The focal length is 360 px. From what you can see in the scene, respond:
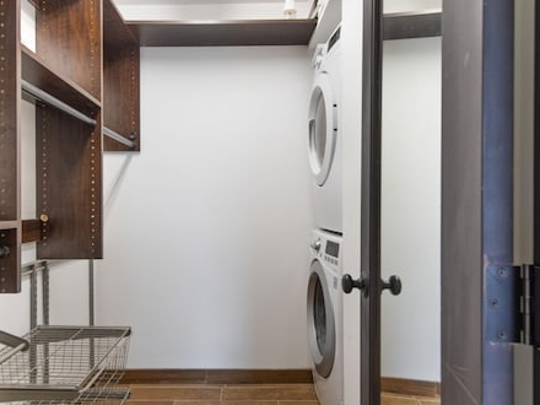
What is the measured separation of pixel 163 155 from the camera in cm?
241

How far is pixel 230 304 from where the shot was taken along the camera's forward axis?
2.46 meters

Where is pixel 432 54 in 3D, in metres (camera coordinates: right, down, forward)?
(0.33, -0.30, 0.77)

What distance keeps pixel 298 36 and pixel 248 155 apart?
81 centimetres

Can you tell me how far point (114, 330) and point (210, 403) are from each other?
850 millimetres

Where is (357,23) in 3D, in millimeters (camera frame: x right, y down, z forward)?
(328, -678, 1426)

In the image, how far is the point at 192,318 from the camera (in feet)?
7.99

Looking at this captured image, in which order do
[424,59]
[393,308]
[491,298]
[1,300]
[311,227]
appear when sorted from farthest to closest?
[311,227], [1,300], [393,308], [424,59], [491,298]

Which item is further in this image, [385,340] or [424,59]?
[385,340]

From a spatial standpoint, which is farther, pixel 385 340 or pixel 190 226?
pixel 190 226

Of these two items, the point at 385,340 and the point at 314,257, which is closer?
the point at 385,340

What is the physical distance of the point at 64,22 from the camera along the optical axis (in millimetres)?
1603

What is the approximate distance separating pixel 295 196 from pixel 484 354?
196 centimetres

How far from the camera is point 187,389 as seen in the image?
7.59ft

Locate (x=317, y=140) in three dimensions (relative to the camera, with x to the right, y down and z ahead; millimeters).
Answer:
(270, -362, 2174)

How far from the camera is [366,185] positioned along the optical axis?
3.70 feet

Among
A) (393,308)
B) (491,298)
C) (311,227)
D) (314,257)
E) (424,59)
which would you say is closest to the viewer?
(491,298)

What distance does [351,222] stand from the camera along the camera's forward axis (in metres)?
1.53

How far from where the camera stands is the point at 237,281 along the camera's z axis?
246cm

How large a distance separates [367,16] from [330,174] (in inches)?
31.6

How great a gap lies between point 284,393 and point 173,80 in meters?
2.15

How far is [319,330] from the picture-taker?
2.15 m

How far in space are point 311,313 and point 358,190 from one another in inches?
42.4
